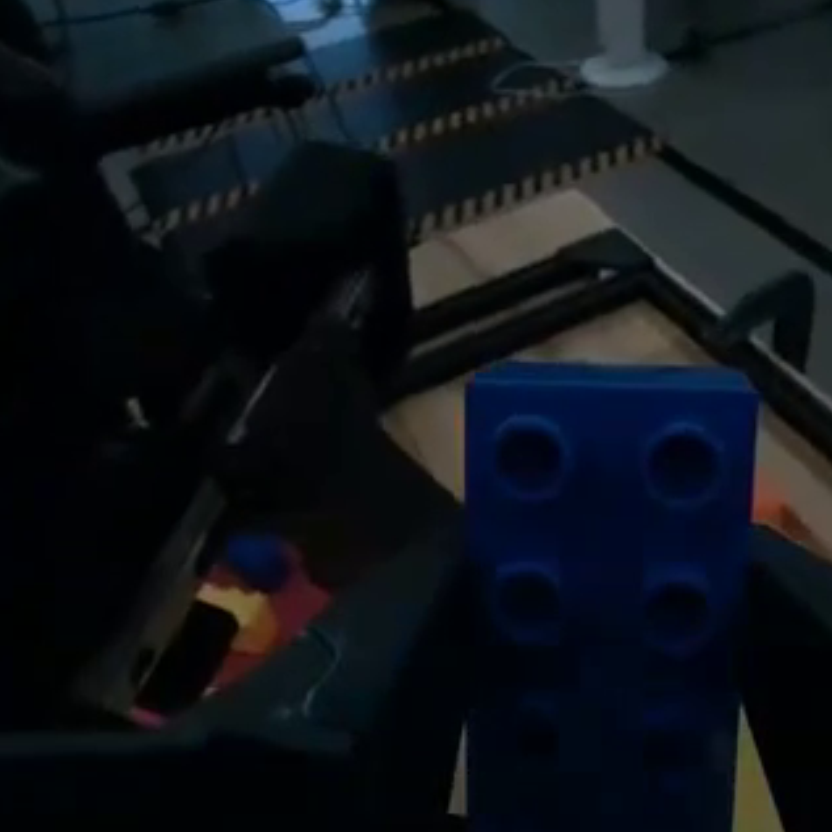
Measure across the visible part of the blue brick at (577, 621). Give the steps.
Actual size: about 2.8 cm
Edge pixels: (480, 618), (737, 626)
Size in pixels = sqrt((737 - 480)^2 + (626 - 618)^2) = 257 px
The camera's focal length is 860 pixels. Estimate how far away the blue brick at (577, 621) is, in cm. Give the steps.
Distance from the camera = focal length * actual size / size in pixels = 860 * 2.8 / 257 = 9.4 cm
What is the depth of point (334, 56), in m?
3.348
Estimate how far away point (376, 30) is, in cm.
348.7
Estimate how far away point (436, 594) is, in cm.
8.4
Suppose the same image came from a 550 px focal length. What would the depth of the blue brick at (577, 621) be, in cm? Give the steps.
Distance from the camera = focal length * actual size / size in pixels = 550 * 2.8 / 257 = 6.0 cm
